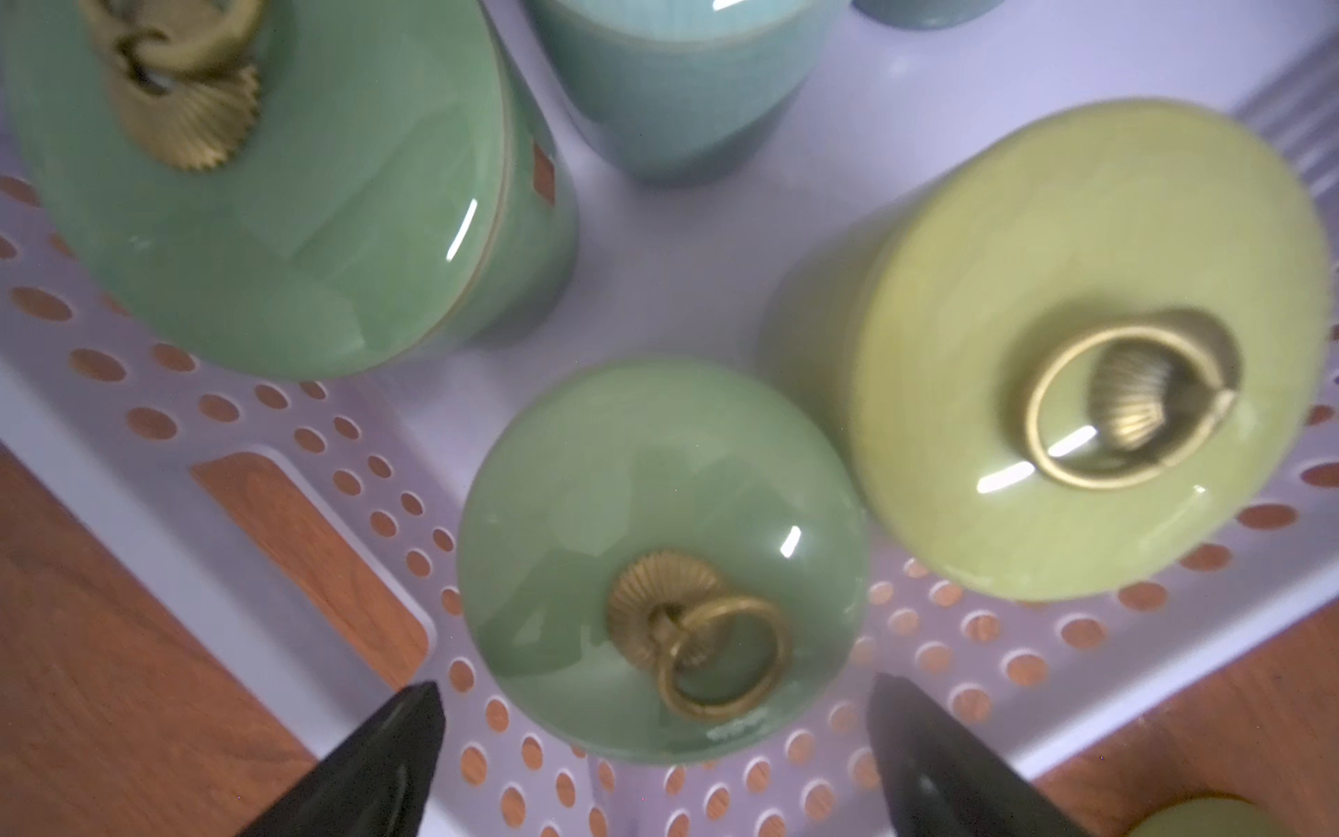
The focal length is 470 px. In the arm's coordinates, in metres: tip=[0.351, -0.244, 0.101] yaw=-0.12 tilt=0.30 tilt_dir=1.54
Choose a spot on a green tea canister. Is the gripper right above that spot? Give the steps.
Green tea canister: pixel (653, 522)
Going straight down, the gripper lands at: (661, 692)
Gap right in the image ≈ -0.001 m
Gap up in the image ≈ 0.036 m
Image right, in the arm's axes = (cos(yaw), sin(yaw)) = (cos(-0.12), sin(-0.12)) = (0.993, -0.120)
Image up, in the arm's axes = (-sin(yaw), cos(yaw)) = (0.120, 0.993)
Move = gap right × image right + gap up × image up = -0.001 × (0.993, -0.120) + 0.036 × (0.120, 0.993) = (0.003, 0.036) m
Goal = tip + move = (0.351, -0.244) + (0.003, 0.036) = (0.354, -0.208) m
Length of the move = √(0.003² + 0.036²) = 0.036 m
Lined up (within 0.02 m)? 0.036 ≥ 0.02, so no
